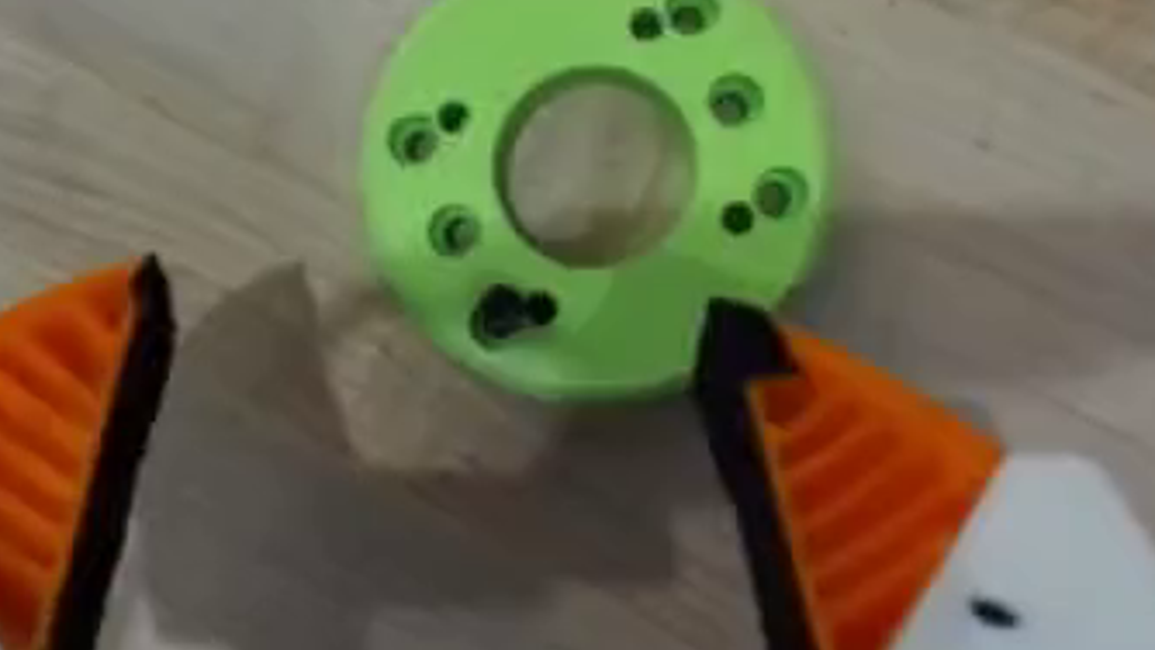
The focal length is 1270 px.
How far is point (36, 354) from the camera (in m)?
0.181
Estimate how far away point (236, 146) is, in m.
0.264
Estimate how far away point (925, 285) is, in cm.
24.6
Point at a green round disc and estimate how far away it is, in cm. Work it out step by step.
Position in the image: (579, 12)
Opposite edges: (364, 171), (828, 171)
Size in pixels = 828 - 364 = 464 px
Real size ~ 8.6 cm
Distance = focal length * real size / size in pixels = 1270 * 8.6 / 464 = 23.5 cm
